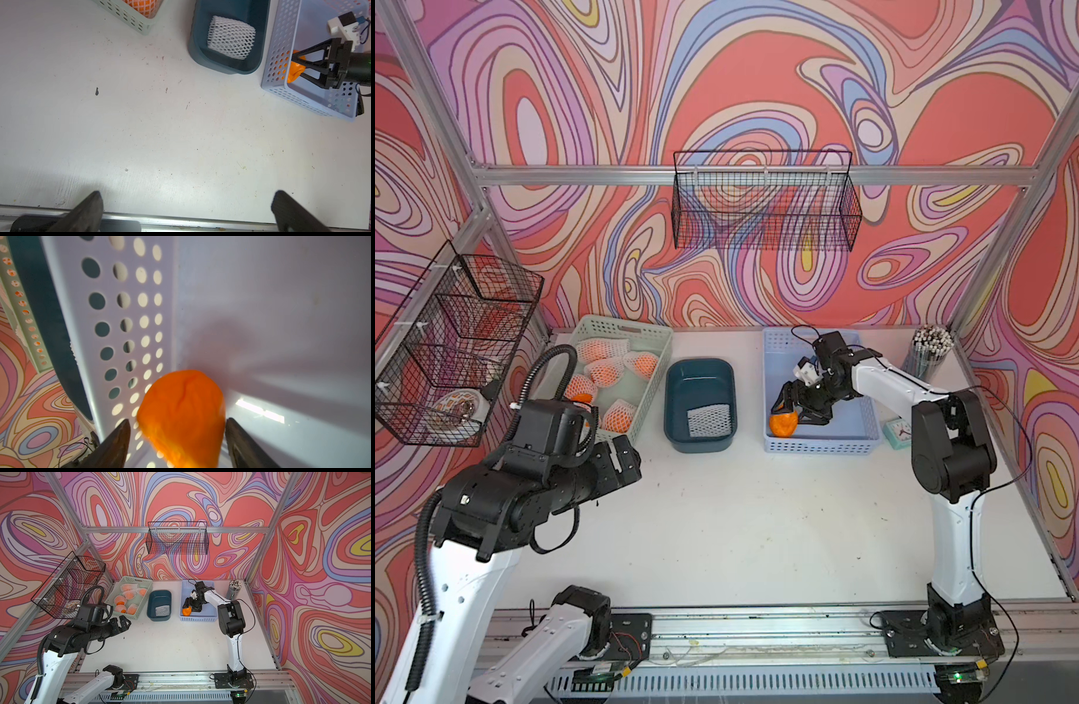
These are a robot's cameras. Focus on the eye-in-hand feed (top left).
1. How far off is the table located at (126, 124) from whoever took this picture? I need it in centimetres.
The table located at (126, 124) sits about 33.9 cm away.
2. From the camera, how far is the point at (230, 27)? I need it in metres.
That's 0.360 m.
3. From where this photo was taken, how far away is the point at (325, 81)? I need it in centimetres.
Maybe 38.7 cm.
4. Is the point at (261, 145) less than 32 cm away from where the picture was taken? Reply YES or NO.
NO
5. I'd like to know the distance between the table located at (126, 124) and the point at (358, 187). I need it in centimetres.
I'd say 74.6 cm.
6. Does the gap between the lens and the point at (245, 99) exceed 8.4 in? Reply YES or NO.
YES
